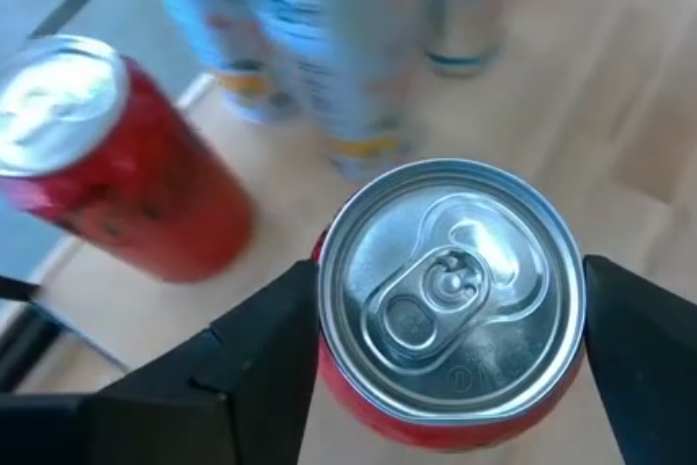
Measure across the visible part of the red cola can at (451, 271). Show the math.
Real size ≈ 5.6 cm
Opposite edges: (448, 160), (456, 448)
Size in the image = √((456 − 448)² + (448 − 160)²) = 288 px
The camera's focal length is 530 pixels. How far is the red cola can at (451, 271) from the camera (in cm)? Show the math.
Distance = focal length × real size / size in the image = 530 × 5.6 / 288 = 10.3 cm
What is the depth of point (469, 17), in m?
0.264
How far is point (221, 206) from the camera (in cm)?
23.9
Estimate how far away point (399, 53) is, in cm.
20.1
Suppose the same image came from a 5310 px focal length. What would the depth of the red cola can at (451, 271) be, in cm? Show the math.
Distance = focal length × real size / size in the image = 5310 × 5.6 / 288 = 103.2 cm
